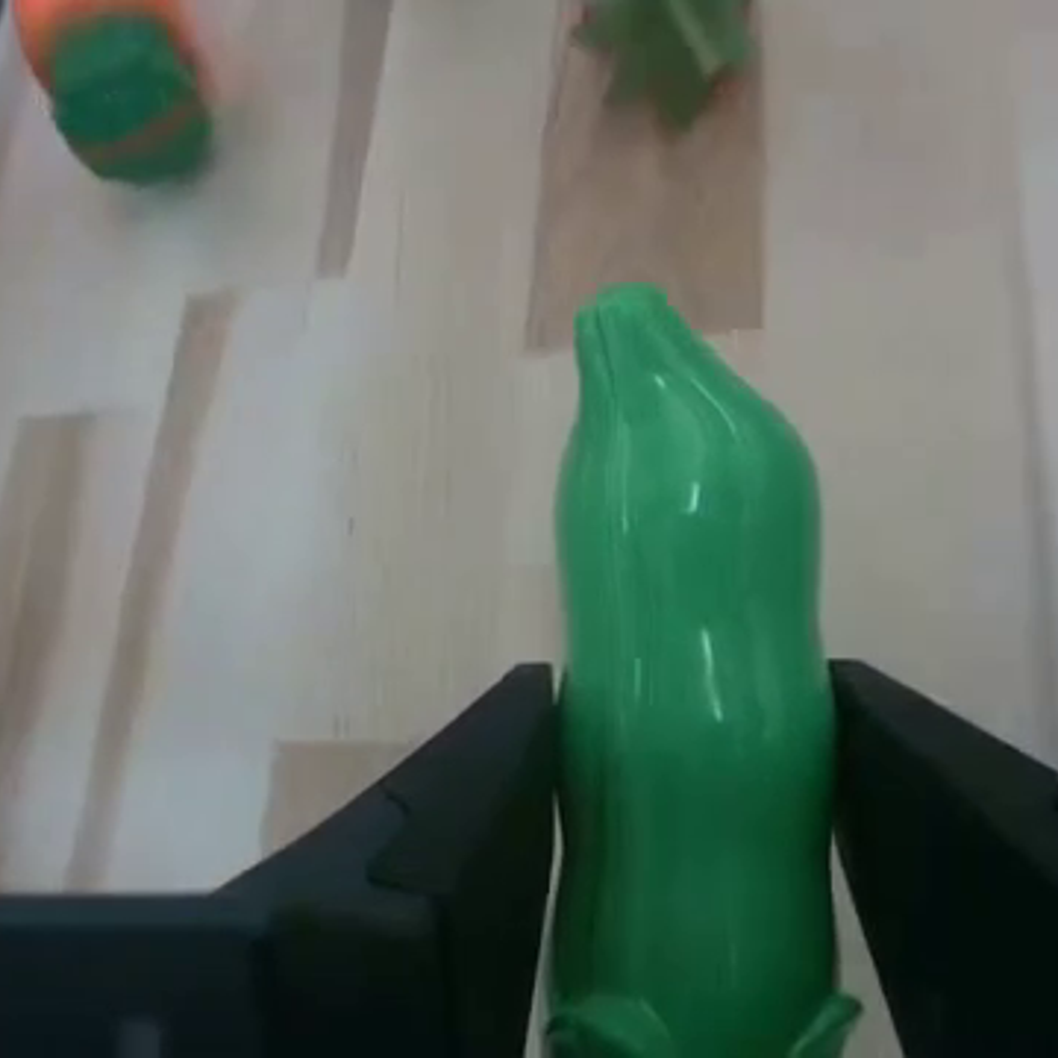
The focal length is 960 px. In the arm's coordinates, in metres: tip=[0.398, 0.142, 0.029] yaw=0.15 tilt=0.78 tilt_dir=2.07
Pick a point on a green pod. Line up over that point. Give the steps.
Green pod: at (692, 930)
Going straight down, the gripper lands at: (693, 698)
Gap right in the image ≈ 0.002 m
Gap up in the image ≈ -0.025 m
Image right, in the arm's axes = (cos(yaw), sin(yaw)) = (cos(0.15), sin(0.15)) = (0.989, 0.149)
Image up, in the arm's axes = (-sin(yaw), cos(yaw)) = (-0.149, 0.989)
Move = gap right * image right + gap up * image up = 0.002 * (0.989, 0.149) + (-0.025) * (-0.149, 0.989) = (0.006, -0.024) m
Target = tip + move = (0.398, 0.142) + (0.006, -0.024) = (0.404, 0.118) m
Length of the move = sqrt(0.006^2 + (-0.024)^2) = 0.025 m
Lined up before the move (within 0.02 m)? 0.025 >= 0.02, so no
